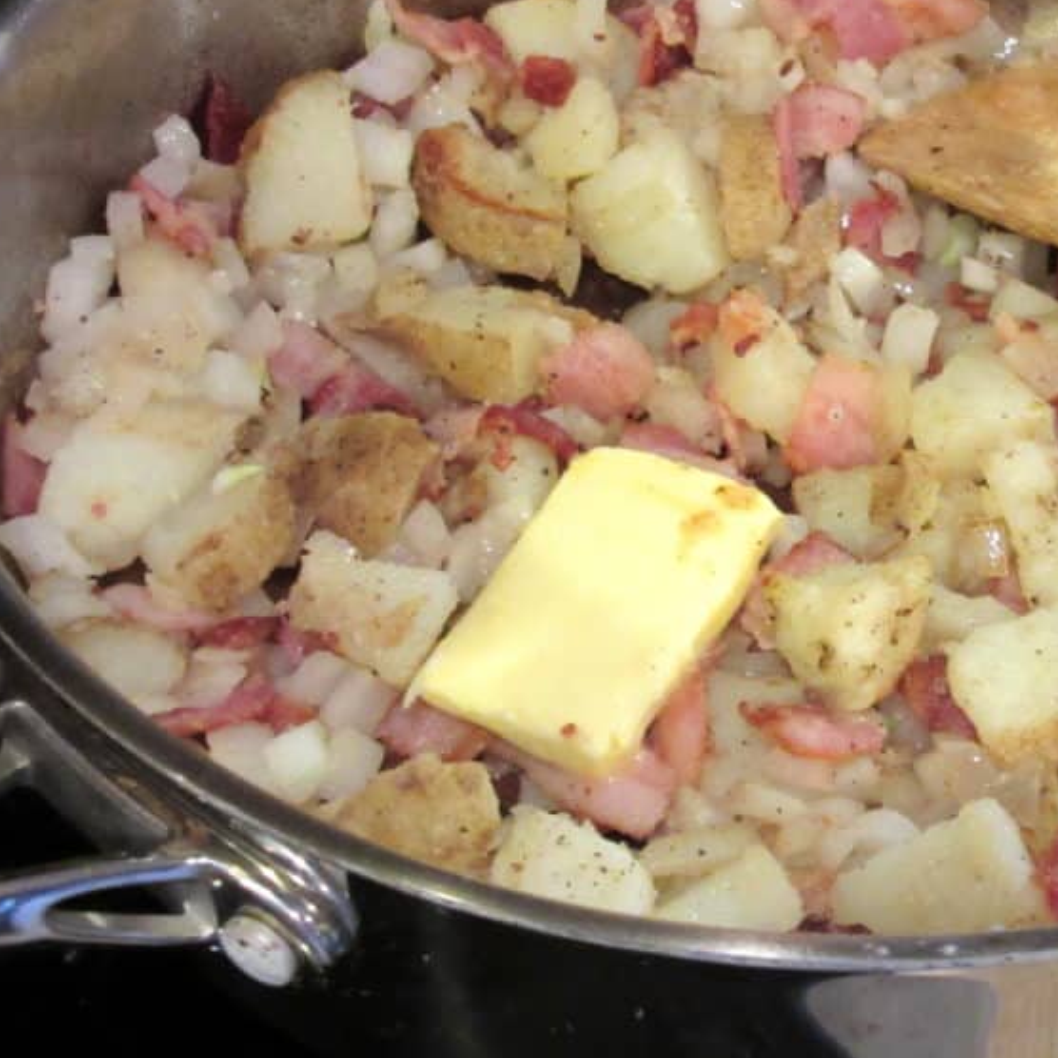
Give me the depth of the pat of butter near (600, 607). [inches] Just the number. 19.3
Give me the depth of the point at (1045, 349). [inches] Just the number. 22.1
Give me the depth of the potato skin near (493, 206). [inches] Just the number. 22.4
Give me the depth of the bacon piece near (238, 712). [inches] Just the number. 19.5
Give me the depth of the browned potato chunk near (429, 813). [inches] Just the number. 18.3
Give me the depth of the diced potato near (944, 880). [inches] Just the number. 18.4
